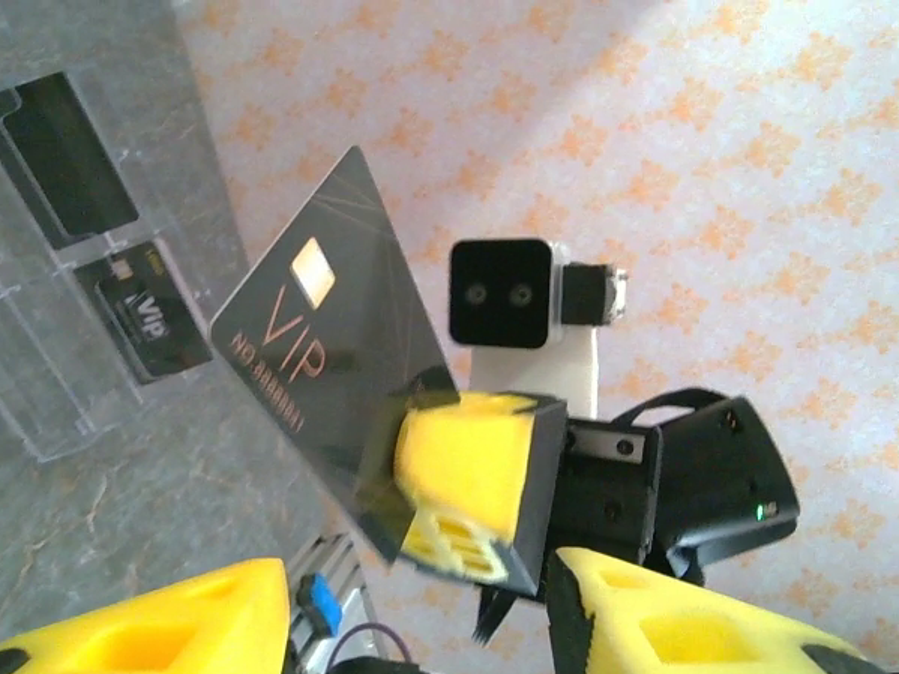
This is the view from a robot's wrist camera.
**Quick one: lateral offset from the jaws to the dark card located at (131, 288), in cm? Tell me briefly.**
Should be 18.5 cm left.

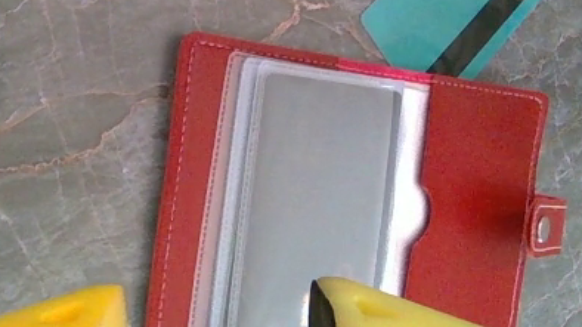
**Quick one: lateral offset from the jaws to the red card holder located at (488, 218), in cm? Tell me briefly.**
Should be 10.6 cm right.

